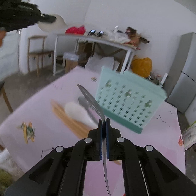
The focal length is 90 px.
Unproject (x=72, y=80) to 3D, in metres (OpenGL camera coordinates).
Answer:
(-0.135, 0.092, -0.464)

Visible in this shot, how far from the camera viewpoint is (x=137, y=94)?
0.709ft

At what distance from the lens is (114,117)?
0.929 ft

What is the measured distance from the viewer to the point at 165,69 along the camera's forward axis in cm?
166.6

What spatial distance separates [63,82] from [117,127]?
0.321 m

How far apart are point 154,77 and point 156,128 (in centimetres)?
180.0

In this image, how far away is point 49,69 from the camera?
1.651m

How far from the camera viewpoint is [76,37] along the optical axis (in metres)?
0.994

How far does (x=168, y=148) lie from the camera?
219mm

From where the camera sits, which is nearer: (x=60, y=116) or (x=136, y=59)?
(x=60, y=116)

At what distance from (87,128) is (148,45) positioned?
7.238 ft

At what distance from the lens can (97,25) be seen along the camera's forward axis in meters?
1.880

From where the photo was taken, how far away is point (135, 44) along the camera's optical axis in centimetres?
149.0

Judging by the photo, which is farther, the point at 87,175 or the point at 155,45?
the point at 155,45

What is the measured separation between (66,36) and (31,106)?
121.4cm

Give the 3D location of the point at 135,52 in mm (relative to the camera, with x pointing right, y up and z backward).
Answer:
(851, 1069, -1824)

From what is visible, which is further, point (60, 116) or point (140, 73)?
point (140, 73)

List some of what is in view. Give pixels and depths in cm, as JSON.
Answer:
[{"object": "pink tablecloth", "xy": [43, 117], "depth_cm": 24.2}, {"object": "flat metal utensil", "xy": [92, 101], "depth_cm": 12.4}, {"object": "white spoon", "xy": [78, 113], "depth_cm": 29.2}, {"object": "teal basket", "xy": [128, 102], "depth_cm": 23.9}]
